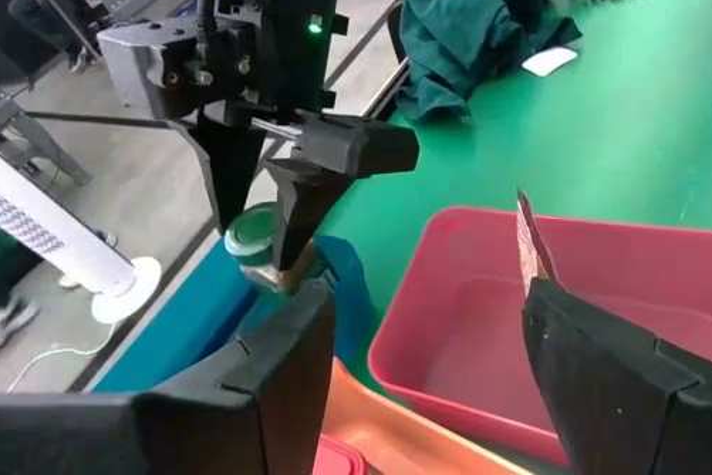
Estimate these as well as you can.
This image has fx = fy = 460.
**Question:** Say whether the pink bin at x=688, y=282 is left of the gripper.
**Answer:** No

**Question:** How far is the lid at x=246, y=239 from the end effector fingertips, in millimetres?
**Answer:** 203 millimetres

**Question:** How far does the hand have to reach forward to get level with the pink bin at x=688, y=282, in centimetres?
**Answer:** 14.4 centimetres

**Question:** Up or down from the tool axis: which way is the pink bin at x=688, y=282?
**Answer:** Down

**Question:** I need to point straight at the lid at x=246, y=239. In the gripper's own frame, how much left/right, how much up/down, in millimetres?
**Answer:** Left: 97 millimetres and down: 52 millimetres

